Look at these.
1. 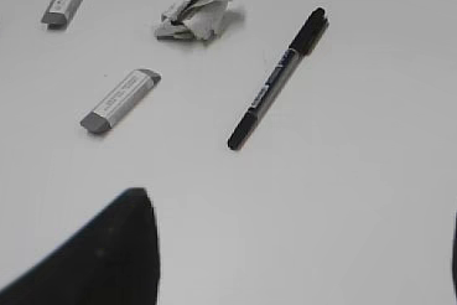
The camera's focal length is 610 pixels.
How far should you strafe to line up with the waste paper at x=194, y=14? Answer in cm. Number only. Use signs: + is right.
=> -7.8
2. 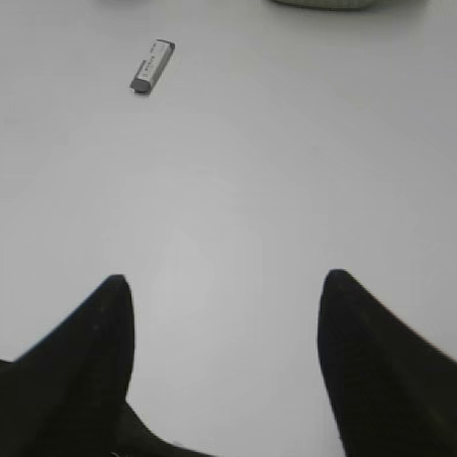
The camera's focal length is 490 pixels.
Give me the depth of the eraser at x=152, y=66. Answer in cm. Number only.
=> 44.9
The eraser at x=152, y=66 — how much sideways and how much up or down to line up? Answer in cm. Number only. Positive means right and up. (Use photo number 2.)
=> [-6.1, 0.4]
